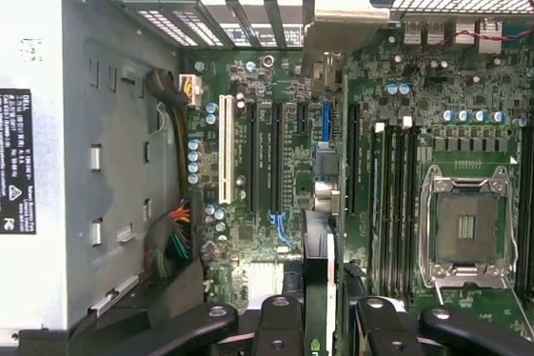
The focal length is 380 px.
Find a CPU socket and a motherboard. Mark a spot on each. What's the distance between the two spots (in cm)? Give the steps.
CPU socket: at (466, 221), depth ≈ 30.8 cm
Motherboard: at (449, 140), depth ≈ 30.2 cm
Gap in the image plane ≈ 6.9 cm
Depth gap = 30.8 - 30.2 = 0.6 cm
Straight-line distance = sqrt(gap in the image plane^2 + depth gap^2) = sqrt(6.9^2 + 0.6^2) = 6.9 cm
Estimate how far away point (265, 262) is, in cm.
31.1
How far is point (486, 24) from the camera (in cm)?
27.2
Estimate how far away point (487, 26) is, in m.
0.272
